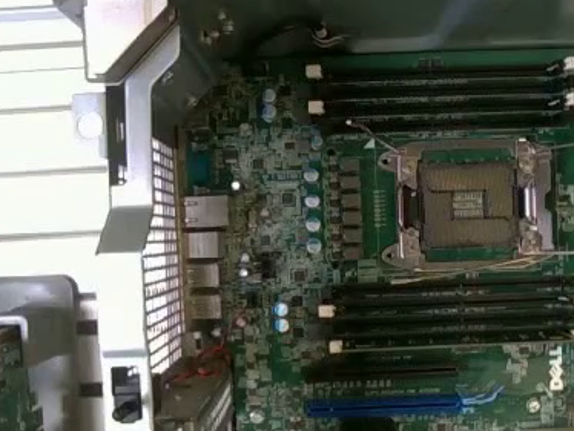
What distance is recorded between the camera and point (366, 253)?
0.353 metres

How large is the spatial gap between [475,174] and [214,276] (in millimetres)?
162

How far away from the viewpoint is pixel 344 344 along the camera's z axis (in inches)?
13.24

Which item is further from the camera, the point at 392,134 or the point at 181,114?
the point at 392,134

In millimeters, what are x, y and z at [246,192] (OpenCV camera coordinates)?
(-23, -13, 359)

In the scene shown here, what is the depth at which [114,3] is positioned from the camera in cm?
21.7

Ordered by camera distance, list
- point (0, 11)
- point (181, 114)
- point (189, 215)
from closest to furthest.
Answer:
1. point (181, 114)
2. point (189, 215)
3. point (0, 11)

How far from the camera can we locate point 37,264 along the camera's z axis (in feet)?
1.271

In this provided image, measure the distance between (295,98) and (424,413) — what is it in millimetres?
199

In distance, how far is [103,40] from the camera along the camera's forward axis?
0.217 meters

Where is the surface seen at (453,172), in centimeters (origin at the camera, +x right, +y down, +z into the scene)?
(9.8, -2.5, 35.1)

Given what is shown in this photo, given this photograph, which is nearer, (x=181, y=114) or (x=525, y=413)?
(x=181, y=114)

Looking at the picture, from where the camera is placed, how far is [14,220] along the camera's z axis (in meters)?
0.390

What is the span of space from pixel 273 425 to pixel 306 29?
0.739 ft

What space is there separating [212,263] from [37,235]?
12.6 cm

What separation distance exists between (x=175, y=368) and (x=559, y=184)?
240mm

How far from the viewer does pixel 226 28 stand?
0.306 metres

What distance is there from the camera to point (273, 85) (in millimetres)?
361

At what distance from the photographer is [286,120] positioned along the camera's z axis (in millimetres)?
358

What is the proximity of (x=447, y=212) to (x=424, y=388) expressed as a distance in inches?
4.14

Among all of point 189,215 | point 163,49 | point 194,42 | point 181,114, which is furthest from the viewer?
point 189,215

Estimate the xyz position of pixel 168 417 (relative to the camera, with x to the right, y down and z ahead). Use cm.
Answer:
(-4.9, 8.4, 24.7)

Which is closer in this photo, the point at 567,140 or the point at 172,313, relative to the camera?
the point at 172,313
